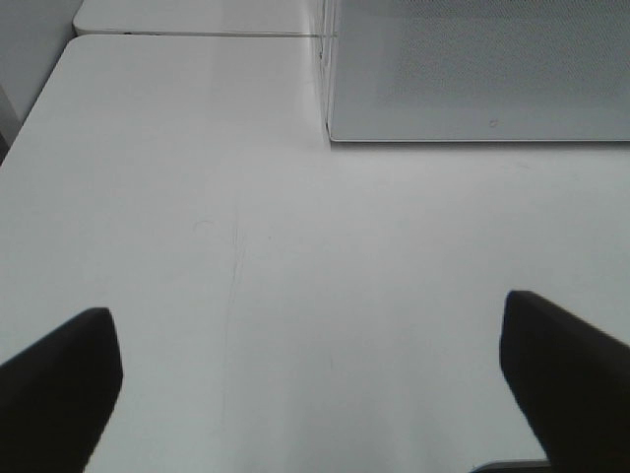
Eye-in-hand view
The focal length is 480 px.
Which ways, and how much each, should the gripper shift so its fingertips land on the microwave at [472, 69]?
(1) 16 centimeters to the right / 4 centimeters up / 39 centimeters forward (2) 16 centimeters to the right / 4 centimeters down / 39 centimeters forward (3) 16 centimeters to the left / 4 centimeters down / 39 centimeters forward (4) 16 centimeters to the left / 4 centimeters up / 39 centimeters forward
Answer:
1
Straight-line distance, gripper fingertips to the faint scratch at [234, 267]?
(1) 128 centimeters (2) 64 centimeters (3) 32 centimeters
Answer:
3
